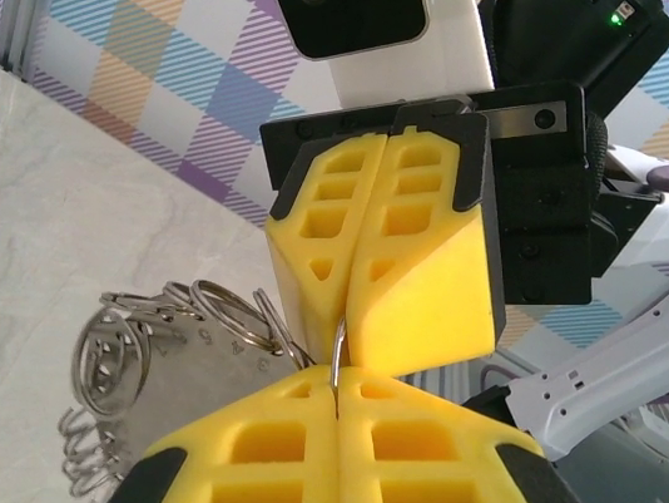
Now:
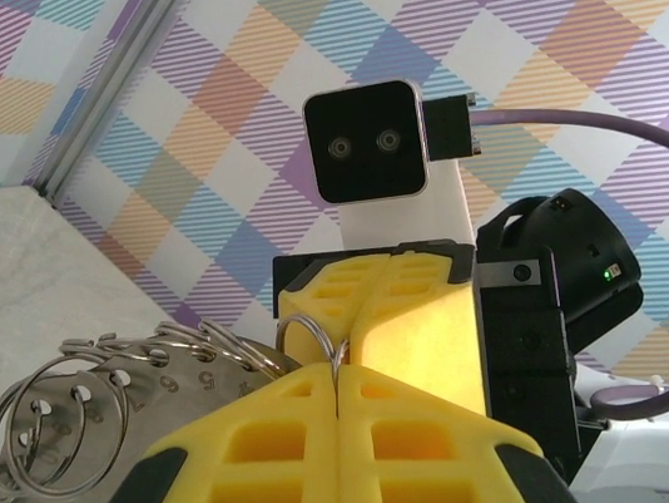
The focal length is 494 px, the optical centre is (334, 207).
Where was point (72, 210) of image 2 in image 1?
[44, 81]
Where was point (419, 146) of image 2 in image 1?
moved
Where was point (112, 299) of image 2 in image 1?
[109, 166]
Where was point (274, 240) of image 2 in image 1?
[264, 80]
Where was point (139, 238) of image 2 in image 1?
[123, 101]
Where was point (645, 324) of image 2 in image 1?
[660, 114]
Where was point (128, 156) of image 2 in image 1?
[86, 10]
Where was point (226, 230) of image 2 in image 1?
[210, 77]
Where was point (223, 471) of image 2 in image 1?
on the gripper
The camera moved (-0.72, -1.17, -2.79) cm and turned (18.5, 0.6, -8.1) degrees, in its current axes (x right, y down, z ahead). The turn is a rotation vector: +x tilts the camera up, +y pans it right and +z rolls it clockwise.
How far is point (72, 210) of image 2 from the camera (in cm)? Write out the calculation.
Same point in image 1: (44, 81)
Lens distortion: small
With the camera's turn undone = (44, 81) rotated by (-18.5, -0.6, 8.1) degrees = (58, 204)
Parallax in x = 58 - 72 = -14 px
Pixels from centre = 58 - 334 = -276 px
Depth = (focal length · move right - pixels from centre · move ahead) / parallax = (494 · (-0.72) - (-276) · (-2.79)) / (-14) = (-355.68 - 770.04) / (-14) = -1125.72 / (-14) = 80.4 cm
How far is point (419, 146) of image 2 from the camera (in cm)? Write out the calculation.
Same point in image 1: it moved, so can't triangulate
Depth ≈ 17.8 cm
